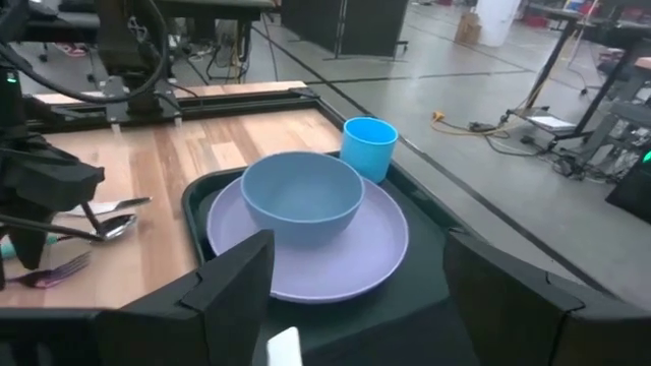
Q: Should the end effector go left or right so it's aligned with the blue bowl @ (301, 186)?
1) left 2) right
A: 1
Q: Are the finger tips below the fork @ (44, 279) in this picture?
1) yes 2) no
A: 2
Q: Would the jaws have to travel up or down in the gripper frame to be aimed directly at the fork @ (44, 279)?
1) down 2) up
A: 1
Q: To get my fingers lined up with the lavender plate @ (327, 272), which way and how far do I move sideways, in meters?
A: left by 0.011 m
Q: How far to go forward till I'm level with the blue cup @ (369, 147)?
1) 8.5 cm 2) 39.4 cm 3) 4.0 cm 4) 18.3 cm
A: 2
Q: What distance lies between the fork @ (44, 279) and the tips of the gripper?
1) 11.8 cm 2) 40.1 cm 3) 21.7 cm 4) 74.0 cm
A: 2
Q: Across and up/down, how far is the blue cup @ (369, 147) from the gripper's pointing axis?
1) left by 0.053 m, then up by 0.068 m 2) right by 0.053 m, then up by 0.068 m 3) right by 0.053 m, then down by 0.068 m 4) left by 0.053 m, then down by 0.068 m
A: 3
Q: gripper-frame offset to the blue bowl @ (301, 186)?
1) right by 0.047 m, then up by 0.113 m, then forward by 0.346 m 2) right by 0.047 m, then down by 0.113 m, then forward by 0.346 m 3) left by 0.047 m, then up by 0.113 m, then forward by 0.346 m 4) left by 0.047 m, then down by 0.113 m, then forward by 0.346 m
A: 4
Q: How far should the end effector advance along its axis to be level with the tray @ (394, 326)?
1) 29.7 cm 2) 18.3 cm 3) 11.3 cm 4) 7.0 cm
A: 2
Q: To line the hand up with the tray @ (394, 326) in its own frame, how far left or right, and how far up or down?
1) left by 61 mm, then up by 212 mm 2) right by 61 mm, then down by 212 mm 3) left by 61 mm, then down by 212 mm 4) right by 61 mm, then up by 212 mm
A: 2
